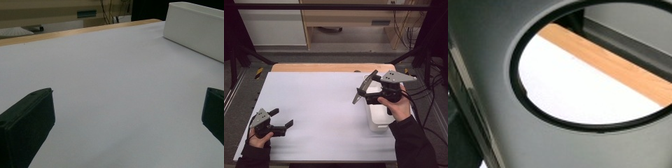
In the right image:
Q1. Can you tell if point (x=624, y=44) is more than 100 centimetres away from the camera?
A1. Yes

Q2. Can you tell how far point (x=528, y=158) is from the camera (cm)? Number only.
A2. 9.1

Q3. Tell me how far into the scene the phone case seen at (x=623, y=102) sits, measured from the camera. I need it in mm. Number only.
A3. 491

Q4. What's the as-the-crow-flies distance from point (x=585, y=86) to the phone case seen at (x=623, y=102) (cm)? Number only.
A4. 7.8

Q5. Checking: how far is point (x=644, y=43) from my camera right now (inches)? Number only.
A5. 69.1

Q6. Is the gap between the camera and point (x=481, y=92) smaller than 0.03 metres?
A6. No

